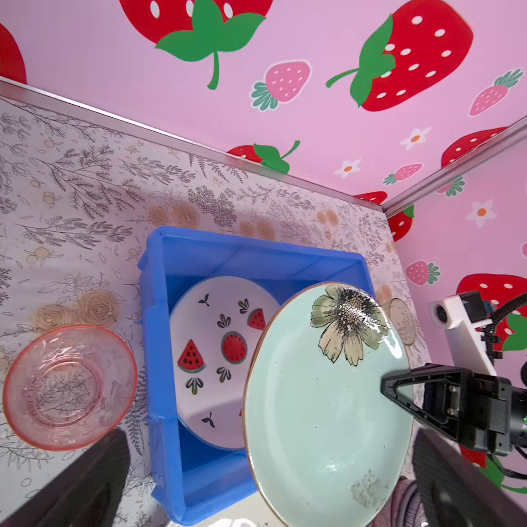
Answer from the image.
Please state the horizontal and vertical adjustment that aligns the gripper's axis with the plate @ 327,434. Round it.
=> Right 5 centimeters / down 15 centimeters.
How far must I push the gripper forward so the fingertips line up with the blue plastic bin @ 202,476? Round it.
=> Roughly 12 centimeters.
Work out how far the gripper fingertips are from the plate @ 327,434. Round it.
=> Roughly 20 centimeters.
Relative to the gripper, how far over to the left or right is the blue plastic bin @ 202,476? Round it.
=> Left 7 centimeters.
